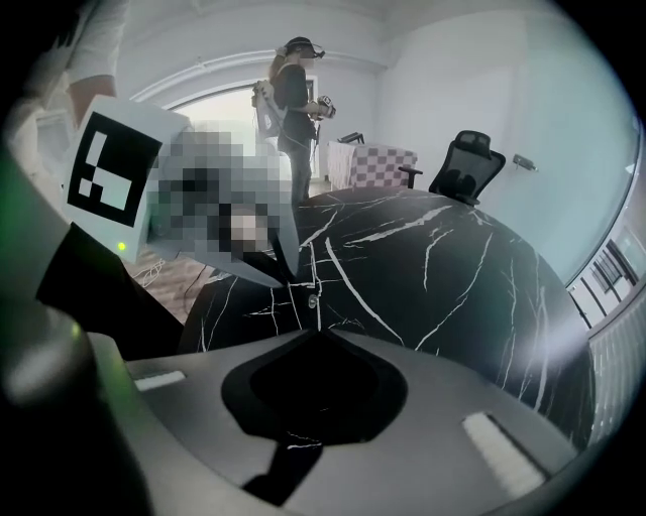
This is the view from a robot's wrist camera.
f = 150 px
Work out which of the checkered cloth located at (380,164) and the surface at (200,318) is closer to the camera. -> the surface at (200,318)
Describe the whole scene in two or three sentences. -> A fisheye view looks across a round black table with white veins in a bright room with white walls. A person in dark clothes, wearing a cap with a device on it and a light backpack, stands on the far side near a black office chair and a checkered cloth. On the left, close to the camera, is a white device with a black-and-white square marker, and part of the image there is pixelated.
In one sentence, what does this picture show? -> It shows a wide-angle view from a gripper over a dark veined table, with a person wearing head-mounted gear standing in the room beyond.
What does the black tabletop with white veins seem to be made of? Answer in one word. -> Marble
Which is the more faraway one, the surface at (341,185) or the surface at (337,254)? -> the surface at (341,185)
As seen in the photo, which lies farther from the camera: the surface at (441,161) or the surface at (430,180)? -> the surface at (430,180)
